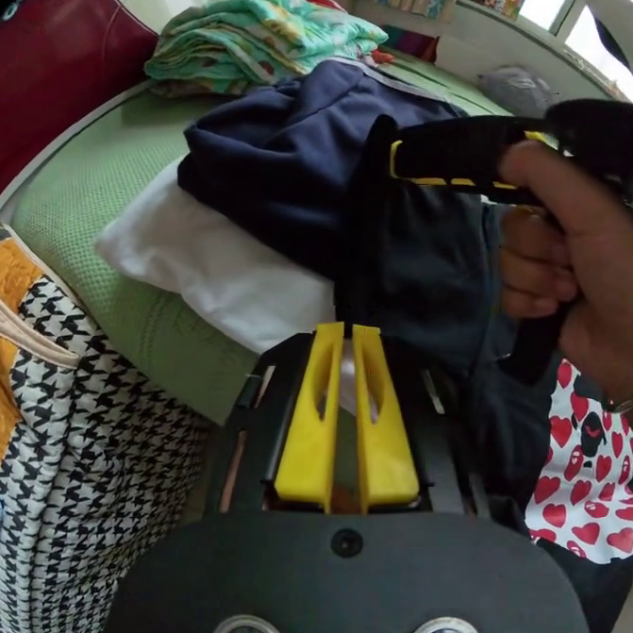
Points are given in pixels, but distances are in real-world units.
From the spot at [230, 525] to the spot at [213, 197] it is 20.2 centimeters.
Between the spot at [213, 197] and the spot at [262, 552], the object deeper in the scene is the spot at [213, 197].
The depth at the spot at [408, 246] is 21.8 centimeters.
The range from the camera to the spot at [561, 424] is 20.3 centimeters.
